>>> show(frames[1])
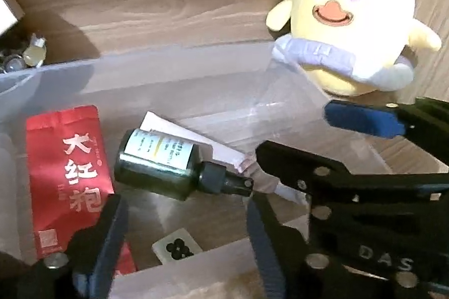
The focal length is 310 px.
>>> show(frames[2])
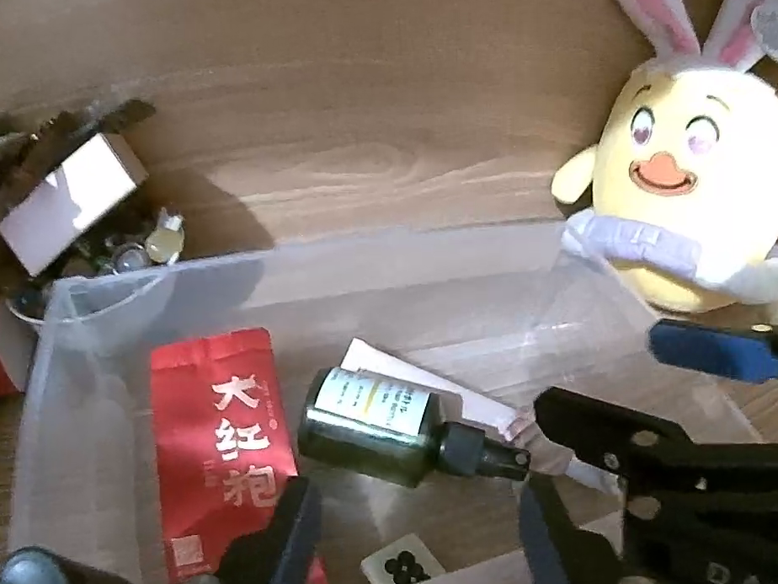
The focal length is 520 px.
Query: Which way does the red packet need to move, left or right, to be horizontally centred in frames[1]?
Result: Right
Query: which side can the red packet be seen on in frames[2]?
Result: Left
